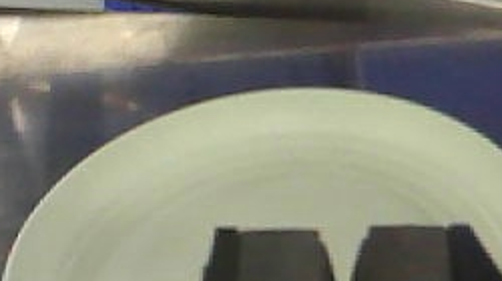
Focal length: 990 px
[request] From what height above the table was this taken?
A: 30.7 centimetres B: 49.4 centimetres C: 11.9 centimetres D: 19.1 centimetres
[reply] A
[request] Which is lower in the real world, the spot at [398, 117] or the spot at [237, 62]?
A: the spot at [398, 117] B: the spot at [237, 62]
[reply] B
